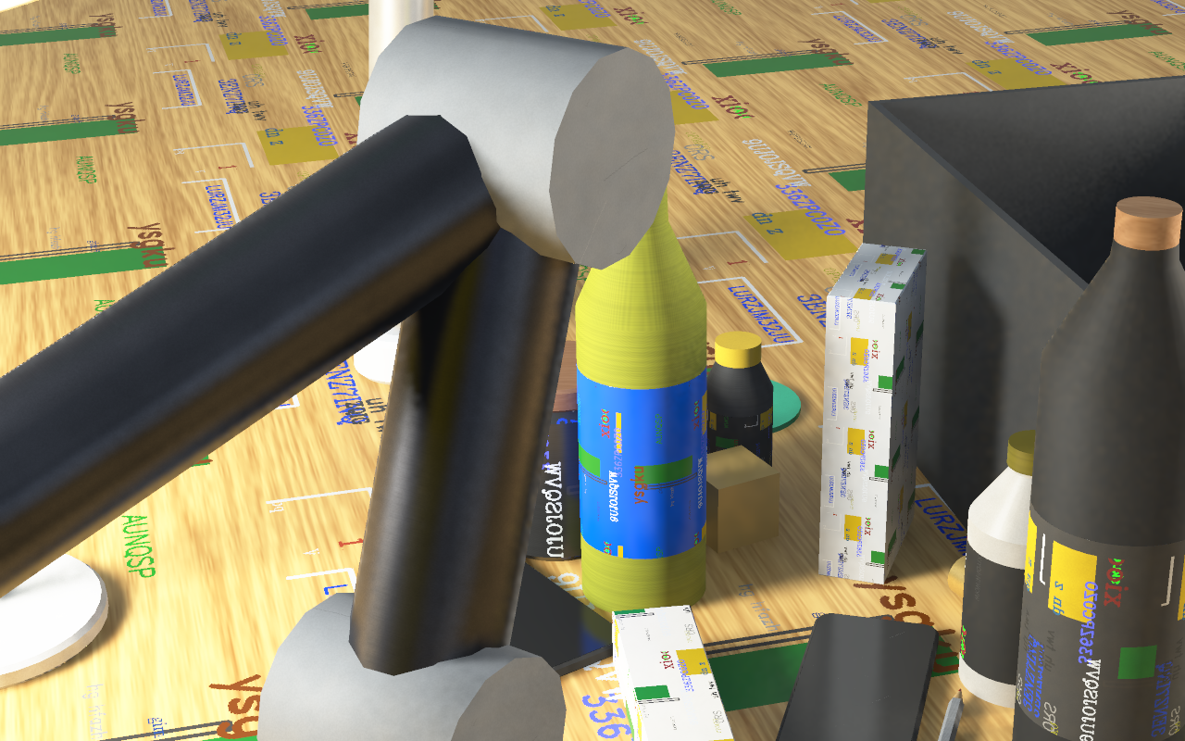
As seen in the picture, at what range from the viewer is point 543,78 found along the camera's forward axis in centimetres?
80.2

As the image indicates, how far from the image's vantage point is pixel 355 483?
140.8 cm

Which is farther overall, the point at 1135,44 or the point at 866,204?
the point at 1135,44

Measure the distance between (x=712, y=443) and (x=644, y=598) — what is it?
0.157 metres

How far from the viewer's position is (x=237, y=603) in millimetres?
1267

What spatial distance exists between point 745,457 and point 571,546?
0.129 m

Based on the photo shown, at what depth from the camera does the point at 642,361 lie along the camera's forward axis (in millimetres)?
1174

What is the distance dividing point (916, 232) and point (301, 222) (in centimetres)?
66.3

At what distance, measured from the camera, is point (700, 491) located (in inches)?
48.44

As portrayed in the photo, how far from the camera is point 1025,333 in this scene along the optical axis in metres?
1.205

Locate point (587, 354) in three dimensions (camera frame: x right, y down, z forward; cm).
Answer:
(-0.3, -0.9, 119.0)

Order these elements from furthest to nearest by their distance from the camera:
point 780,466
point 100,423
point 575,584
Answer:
point 780,466 → point 575,584 → point 100,423

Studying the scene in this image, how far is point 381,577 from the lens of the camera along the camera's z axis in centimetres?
84.8

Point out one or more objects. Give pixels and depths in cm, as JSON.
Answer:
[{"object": "box", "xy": [871, 410], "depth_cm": 122.7}]

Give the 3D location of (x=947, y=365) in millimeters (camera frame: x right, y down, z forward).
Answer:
(228, -3, 1337)

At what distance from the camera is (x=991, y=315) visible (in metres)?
1.253

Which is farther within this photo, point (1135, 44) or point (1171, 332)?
point (1135, 44)

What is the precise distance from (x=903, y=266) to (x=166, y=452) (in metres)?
0.594
